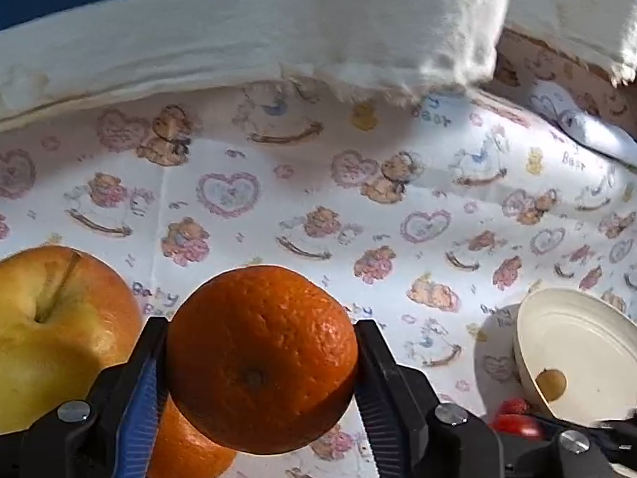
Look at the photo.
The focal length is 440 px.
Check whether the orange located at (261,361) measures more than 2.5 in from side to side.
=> No
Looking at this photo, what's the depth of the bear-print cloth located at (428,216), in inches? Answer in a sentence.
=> The depth of the bear-print cloth located at (428,216) is 10.8 in.
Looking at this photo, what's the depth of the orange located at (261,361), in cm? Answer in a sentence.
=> In this image, the depth of the orange located at (261,361) is roughly 9.3 cm.
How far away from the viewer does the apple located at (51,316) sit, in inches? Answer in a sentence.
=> Measured from the camera, the apple located at (51,316) is 6.0 in away.
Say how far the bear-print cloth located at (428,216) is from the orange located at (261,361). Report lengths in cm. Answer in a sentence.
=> From the bear-print cloth located at (428,216) to the orange located at (261,361) it is 21.5 cm.
